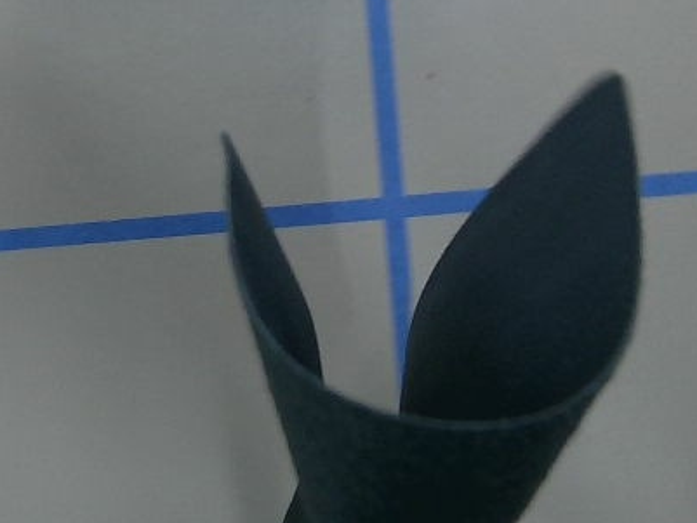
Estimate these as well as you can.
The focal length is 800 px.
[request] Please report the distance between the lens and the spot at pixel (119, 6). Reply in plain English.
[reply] That's 34.7 centimeters.
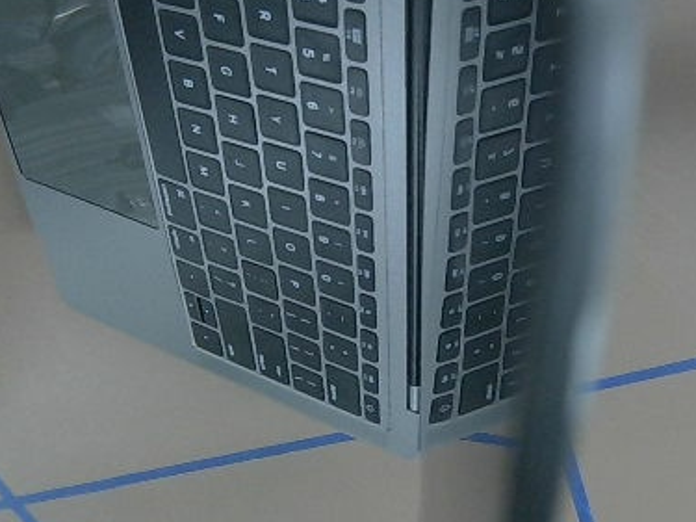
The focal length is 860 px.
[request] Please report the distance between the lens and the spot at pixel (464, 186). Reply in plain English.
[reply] That's 30.0 centimeters.
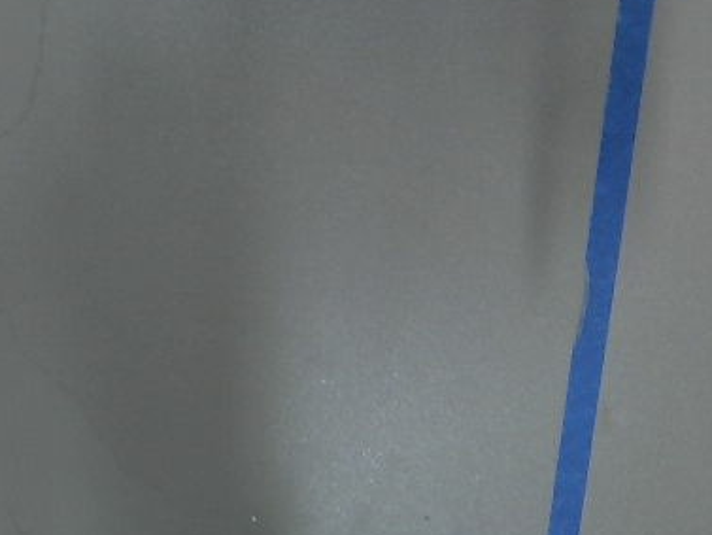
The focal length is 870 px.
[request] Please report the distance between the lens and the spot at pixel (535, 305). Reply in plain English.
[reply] That's 26.3 centimeters.
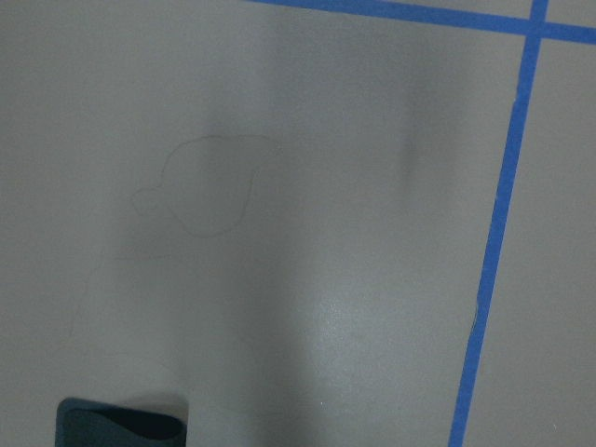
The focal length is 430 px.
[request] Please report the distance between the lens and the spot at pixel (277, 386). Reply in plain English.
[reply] That's 30.4 centimeters.
